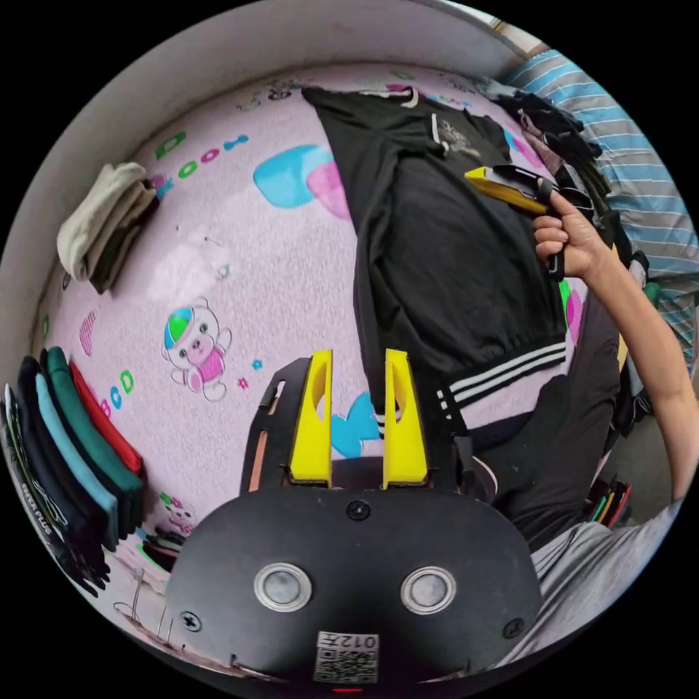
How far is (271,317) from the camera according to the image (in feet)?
0.97

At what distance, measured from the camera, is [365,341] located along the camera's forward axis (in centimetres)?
29.7

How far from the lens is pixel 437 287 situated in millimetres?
315

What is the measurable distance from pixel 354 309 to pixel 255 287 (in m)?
0.16

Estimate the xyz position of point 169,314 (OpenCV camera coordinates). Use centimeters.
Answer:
(-32.2, -7.0, 27.3)

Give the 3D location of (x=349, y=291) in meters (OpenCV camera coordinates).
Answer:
(-0.002, -0.097, 0.307)

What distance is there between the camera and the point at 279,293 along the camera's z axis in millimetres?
294

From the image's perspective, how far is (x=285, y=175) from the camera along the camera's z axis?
10.92 inches

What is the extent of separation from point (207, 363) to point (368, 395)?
0.27 metres

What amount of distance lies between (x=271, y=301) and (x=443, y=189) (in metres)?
0.40

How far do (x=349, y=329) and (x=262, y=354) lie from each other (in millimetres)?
139

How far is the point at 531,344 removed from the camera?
13.69 inches

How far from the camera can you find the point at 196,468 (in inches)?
11.78

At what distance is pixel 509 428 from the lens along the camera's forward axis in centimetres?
34.0

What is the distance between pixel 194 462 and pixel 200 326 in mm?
265

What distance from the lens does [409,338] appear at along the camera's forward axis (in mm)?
311

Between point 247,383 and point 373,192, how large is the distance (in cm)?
38.8

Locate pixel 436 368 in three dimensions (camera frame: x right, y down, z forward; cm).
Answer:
(13.8, 2.1, 31.6)
